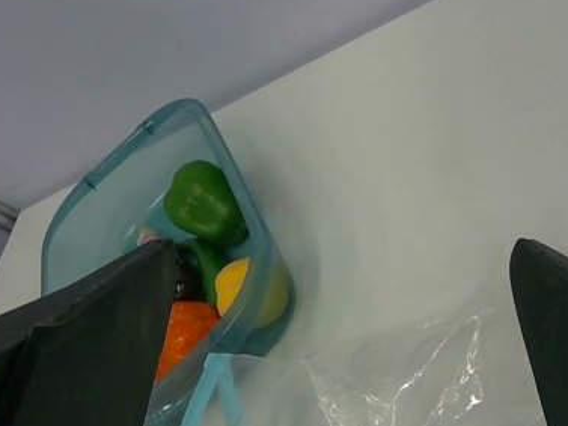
distance from fingertips to the yellow lemon located at [276, 300] in centimetres? Digits only. -> 35.7
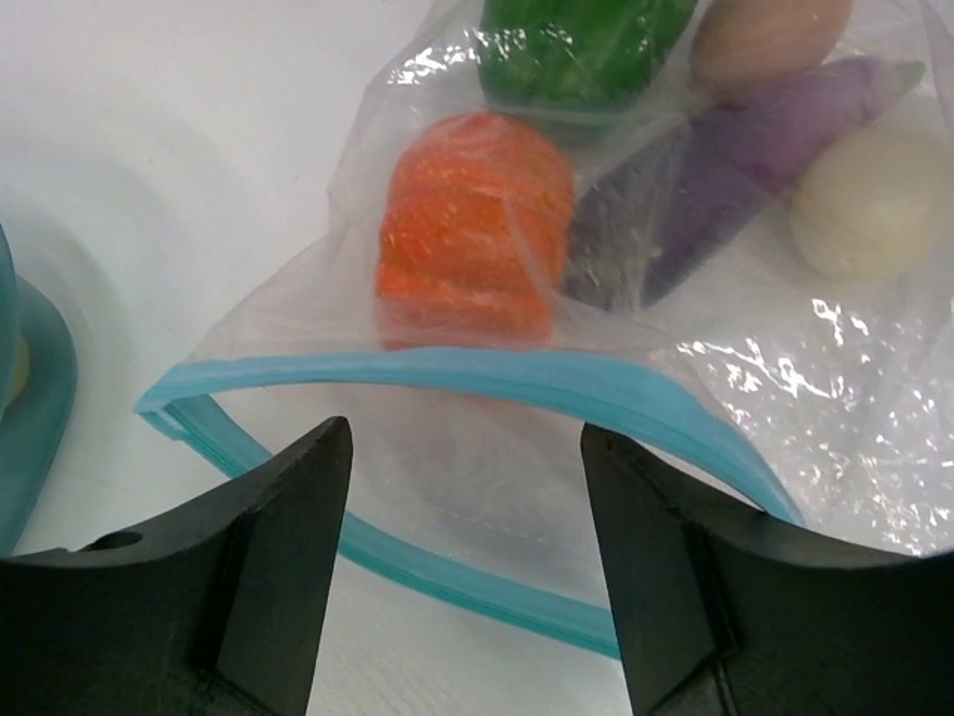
distance from fingertips to the purple eggplant located at [690, 190] in centimetres? Digits only. -> 12.7
